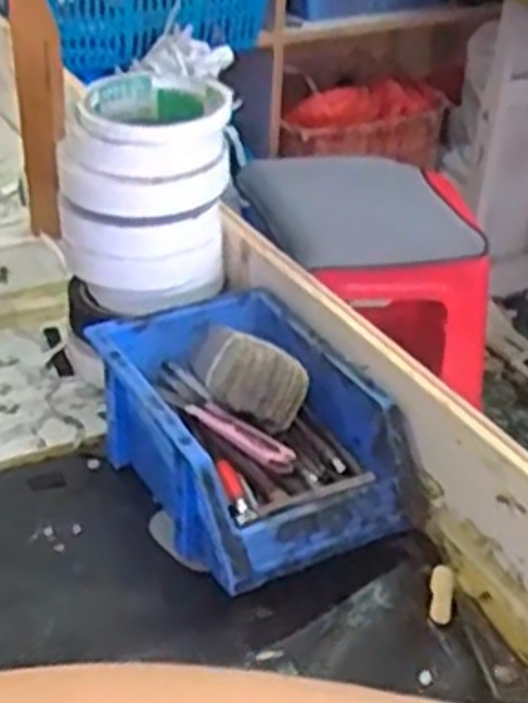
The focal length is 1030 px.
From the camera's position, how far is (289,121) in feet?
8.098

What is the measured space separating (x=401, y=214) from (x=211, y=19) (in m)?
0.603

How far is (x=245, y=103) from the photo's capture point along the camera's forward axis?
220.5 centimetres

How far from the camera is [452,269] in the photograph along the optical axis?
170.1 centimetres

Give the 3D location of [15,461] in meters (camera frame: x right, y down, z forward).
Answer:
(-0.151, 0.067, 0.621)

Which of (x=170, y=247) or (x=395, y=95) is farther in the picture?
(x=395, y=95)

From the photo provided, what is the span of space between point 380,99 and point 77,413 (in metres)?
1.978

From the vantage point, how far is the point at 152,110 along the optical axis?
0.680m

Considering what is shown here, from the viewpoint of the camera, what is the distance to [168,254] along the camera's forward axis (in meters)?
0.653

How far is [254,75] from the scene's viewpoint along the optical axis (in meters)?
2.244

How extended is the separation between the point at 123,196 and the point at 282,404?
16.3 cm

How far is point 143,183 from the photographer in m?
0.622

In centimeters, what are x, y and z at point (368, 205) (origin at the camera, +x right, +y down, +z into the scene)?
(18.3, -25.6, 185.0)

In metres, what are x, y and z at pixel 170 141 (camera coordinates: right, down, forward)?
(-0.054, -0.120, 0.606)

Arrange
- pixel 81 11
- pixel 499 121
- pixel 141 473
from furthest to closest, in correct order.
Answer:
1. pixel 499 121
2. pixel 81 11
3. pixel 141 473

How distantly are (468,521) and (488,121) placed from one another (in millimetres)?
2037

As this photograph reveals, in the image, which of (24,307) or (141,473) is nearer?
(141,473)

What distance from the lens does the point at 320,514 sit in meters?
0.527

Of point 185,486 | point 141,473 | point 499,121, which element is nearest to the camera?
point 185,486

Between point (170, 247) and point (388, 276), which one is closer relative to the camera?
point (170, 247)

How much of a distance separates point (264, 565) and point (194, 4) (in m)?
1.761

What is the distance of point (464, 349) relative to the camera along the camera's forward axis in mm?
1740

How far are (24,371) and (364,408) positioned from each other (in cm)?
25.7
